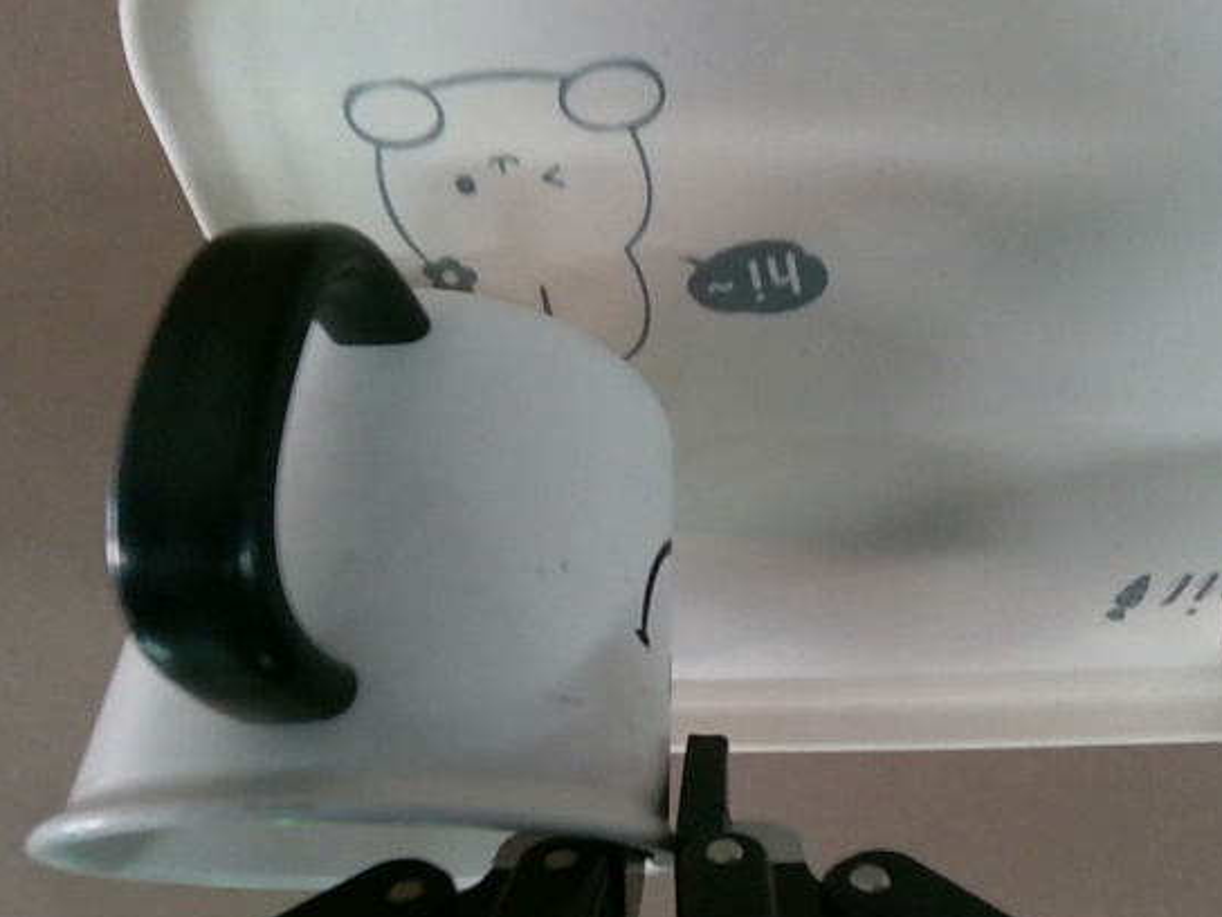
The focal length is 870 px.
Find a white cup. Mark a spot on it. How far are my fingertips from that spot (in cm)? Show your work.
Where the fingertips would meet: pixel (666, 786), depth ≈ 16.4 cm
White cup: pixel (468, 560), depth ≈ 12.6 cm
Ahead = object depth − fingertip depth = 12.6 − 16.4 = -3.8 cm
Right of the fingertips ≈ -2.6 cm
Down from the fingertips ≈ -4.7 cm
Straight-line distance = √(ahead² + right² + down²) = √((-3.8)² + (-2.6)² + (-4.7)²) = 6.6 cm
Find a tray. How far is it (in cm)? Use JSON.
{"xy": [1007, 178], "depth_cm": 16.1}
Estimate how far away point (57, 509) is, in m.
0.22
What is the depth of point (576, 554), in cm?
13.5
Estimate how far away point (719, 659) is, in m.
0.24
